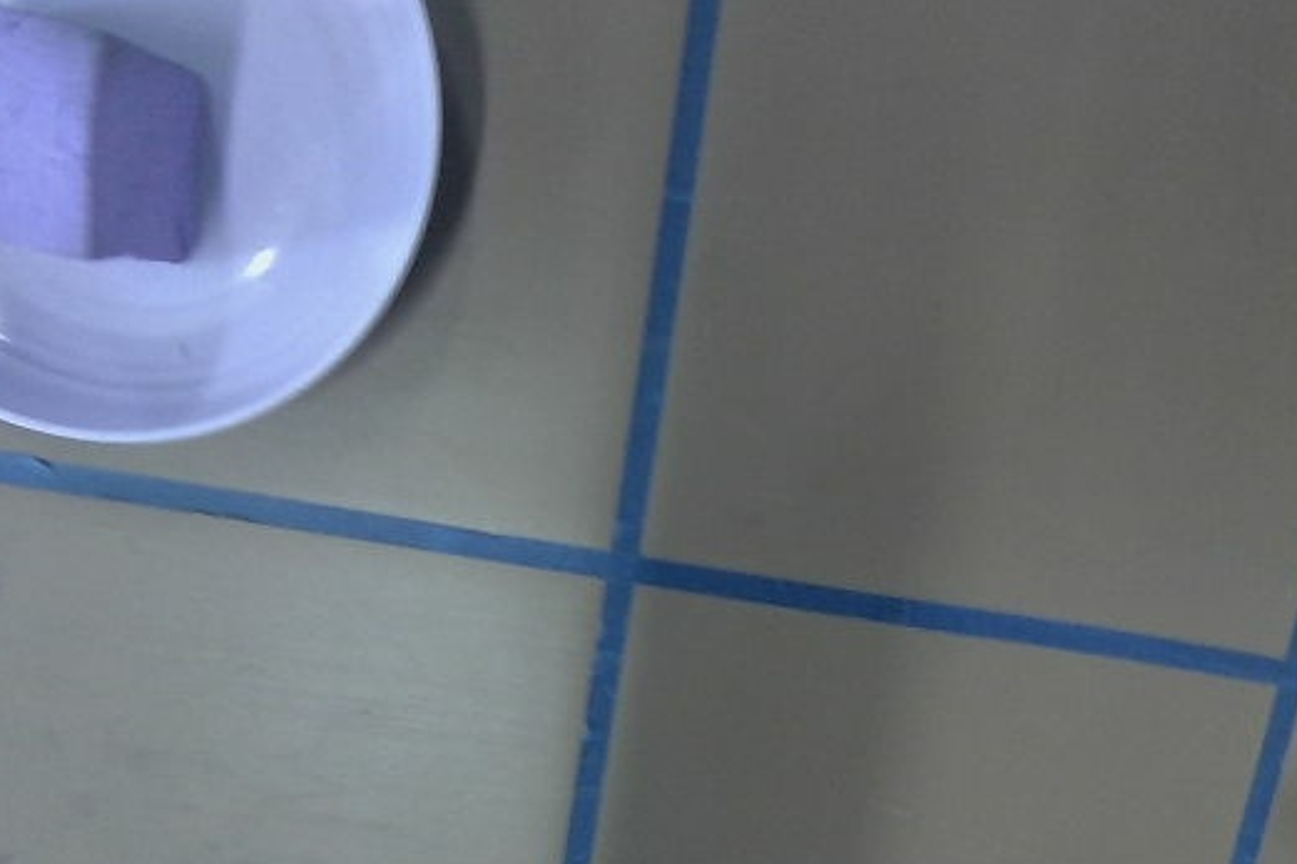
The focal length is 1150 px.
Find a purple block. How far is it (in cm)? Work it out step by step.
Pixel: (56, 125)
Edge pixels: (33, 247), (83, 31)
Size in pixels = sqrt((83 - 33)^2 + (247 - 31)^2) = 222 px
Actual size ≈ 5.7 cm
Depth = focal length * actual size / size in pixels = 1150 * 5.7 / 222 = 29.5 cm
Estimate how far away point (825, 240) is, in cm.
37.1
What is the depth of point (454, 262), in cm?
36.7
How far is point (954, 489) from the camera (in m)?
0.390
